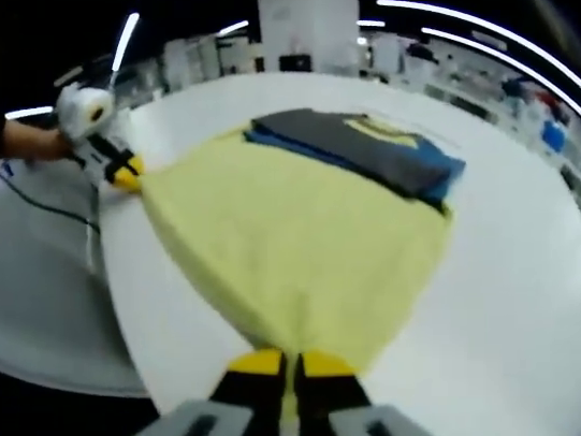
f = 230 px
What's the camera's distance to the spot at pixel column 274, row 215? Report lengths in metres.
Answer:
0.20 m.
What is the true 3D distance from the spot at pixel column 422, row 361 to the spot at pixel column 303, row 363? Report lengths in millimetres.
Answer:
77 mm.
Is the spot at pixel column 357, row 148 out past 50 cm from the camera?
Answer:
No.
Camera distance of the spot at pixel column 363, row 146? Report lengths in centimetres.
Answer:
29 cm.
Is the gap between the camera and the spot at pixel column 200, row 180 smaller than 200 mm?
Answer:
No.
